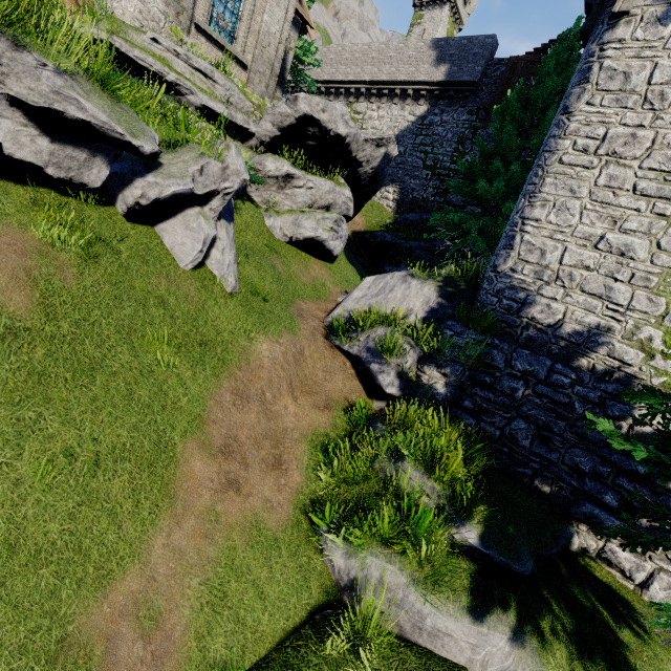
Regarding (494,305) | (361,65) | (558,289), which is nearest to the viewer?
(558,289)

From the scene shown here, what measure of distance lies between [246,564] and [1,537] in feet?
9.18

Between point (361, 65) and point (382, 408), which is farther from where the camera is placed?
point (361, 65)

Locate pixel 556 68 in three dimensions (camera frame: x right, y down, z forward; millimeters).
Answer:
(8958, -10830, 13617)

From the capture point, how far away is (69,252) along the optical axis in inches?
206

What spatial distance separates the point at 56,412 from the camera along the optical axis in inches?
165

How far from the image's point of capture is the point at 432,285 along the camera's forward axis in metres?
9.36

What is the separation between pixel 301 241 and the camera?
12.8 meters

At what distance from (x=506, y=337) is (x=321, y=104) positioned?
434 inches

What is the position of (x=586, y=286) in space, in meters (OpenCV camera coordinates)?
(5.34, -1.04, 7.14)

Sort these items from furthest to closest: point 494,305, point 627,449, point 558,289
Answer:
point 494,305 > point 558,289 > point 627,449

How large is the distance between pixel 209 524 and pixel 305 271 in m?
9.32

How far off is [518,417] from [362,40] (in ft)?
319

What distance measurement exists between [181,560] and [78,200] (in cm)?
609

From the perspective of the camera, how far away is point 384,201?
24.0m

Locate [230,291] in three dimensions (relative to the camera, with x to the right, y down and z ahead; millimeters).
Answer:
(-2467, -1019, 7855)

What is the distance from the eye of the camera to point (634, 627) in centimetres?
529

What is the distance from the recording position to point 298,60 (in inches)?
843

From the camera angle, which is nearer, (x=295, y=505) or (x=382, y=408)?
(x=295, y=505)

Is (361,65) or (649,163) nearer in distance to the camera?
(649,163)

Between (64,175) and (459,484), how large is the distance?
8.55 m

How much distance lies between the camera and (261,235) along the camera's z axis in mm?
11523

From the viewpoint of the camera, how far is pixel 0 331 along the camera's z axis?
416 cm
